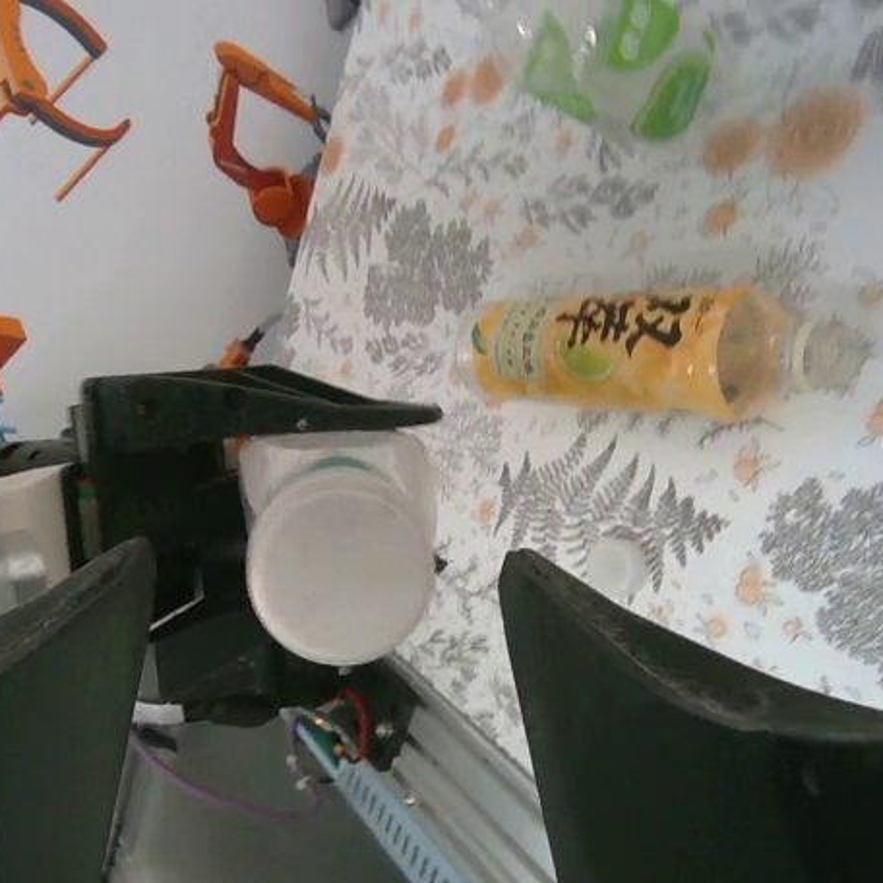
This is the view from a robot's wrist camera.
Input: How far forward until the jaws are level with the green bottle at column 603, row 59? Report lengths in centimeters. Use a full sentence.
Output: In the gripper's forward direction, the gap from the tips to the green bottle at column 603, row 59 measures 29.2cm.
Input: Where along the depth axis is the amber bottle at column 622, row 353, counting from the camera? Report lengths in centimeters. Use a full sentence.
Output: Relative to the camera, the amber bottle at column 622, row 353 sits at a depth of 36.7cm.
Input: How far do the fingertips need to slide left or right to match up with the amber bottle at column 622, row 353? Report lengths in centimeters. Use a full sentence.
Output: Lining my fingers up with the amber bottle at column 622, row 353 takes a sideways move of 14.0cm to the right.
